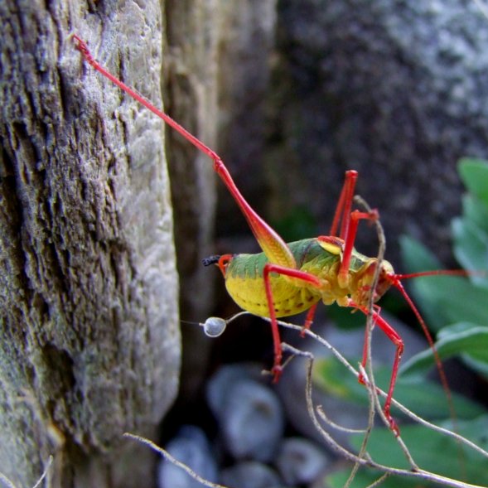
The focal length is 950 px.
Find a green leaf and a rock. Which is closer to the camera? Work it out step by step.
Green leaf: pixel (474, 300), depth: about 15.3 cm
Rock: pixel (246, 413), depth: about 17.6 cm
Depths: 15.3 < 17.6
Closer: green leaf
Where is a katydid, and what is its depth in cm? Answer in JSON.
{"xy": [301, 263], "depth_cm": 11.5}
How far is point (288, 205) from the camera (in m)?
0.204
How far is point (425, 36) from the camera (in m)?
0.174
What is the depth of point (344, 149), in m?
0.191
